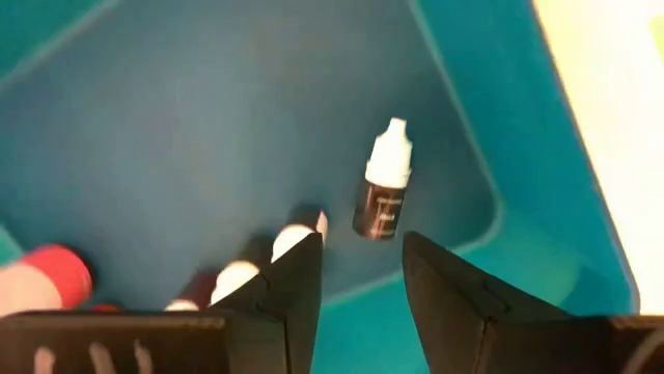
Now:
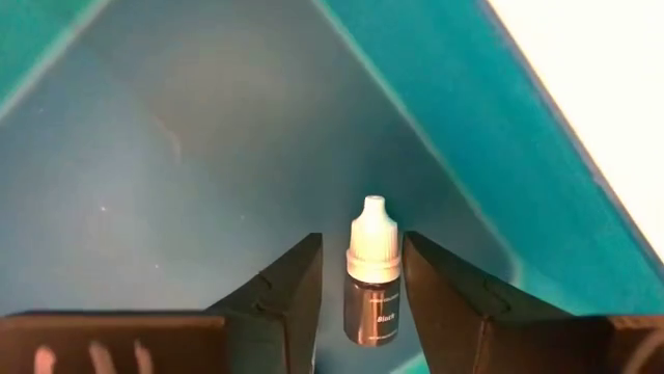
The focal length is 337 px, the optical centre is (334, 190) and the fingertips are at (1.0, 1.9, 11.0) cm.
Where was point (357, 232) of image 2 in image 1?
[377, 146]
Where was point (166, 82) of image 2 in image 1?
out of view
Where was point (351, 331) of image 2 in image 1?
[358, 228]
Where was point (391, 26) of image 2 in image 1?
out of view
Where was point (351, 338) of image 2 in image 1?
[357, 231]
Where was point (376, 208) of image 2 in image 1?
[399, 127]
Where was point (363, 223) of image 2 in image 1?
[384, 139]
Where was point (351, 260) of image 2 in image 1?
[369, 167]
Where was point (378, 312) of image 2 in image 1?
[382, 210]
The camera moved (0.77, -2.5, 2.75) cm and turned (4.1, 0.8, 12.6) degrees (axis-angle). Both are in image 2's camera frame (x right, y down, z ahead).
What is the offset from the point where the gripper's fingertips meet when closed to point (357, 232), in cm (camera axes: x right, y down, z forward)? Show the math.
Match in image 1: (377, 146)
Lens distortion: small
With the camera's turn undone = (377, 146) rotated by (-4.1, -0.8, -12.6) degrees = (364, 162)
Parallax in y = 162 − 232 = -70 px
Pixels from centre = 162 − 190 = -28 px
Depth = (focal length × move down − pixels from centre × move ahead) ÷ parallax = (337 × (-2.5) − (-28) × 2.75) ÷ (-70) = (-842.5 − (-77)) ÷ (-70) = -765.5 ÷ (-70) = 10.9 cm
Right of the camera = (x − centre x) × depth ÷ focal length = (357 − 334) × 10.9 ÷ 337 = 0.7 cm
Down from the camera = (y − centre y) × depth ÷ focal length = (232 − 190) × 10.9 ÷ 337 = 1.4 cm
From the fingertips = (right, down, depth) − fingertips = (0.7, 1.4, 10.9) − (1.0, 1.9, 11.0) = (-0.3, -0.5, -0.1) cm
If I closed now, would that point be between the fingertips? yes
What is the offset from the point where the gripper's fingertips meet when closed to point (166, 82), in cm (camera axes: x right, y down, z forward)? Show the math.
Match in image 1: out of view, so can't triangulate
Depth by eye ≈ 10.3 cm
Right of the camera = (x − centre x) × depth ÷ focal length = (166 − 334) × 10.3 ÷ 337 = -5.1 cm
Down from the camera = (y − centre y) × depth ÷ focal length = (82 − 190) × 10.3 ÷ 337 = -3.3 cm
From the fingertips = (right, down, depth) − fingertips = (-5.1, -3.3, 10.3) − (1.0, 1.9, 11.0) = (-6.1, -5.2, -0.7) cm
If I closed now, would that point be between the fingertips? no
